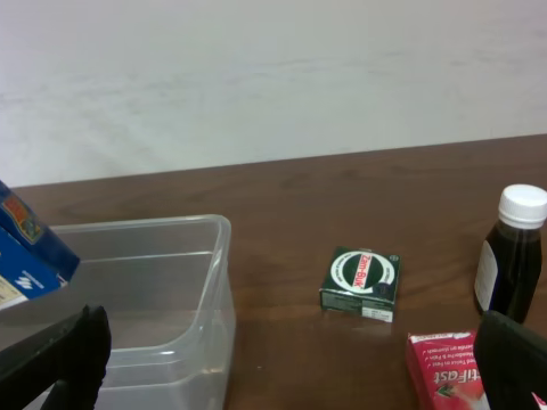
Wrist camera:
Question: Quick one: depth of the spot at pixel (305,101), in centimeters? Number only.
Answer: 56.3

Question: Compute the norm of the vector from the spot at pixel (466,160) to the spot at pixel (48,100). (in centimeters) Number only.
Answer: 63.1

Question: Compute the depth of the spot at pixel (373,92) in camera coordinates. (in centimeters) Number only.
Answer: 55.5

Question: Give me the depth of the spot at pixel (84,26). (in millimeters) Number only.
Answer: 512

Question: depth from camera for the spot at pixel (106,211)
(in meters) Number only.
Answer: 0.531

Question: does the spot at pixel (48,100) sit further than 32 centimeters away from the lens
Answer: yes

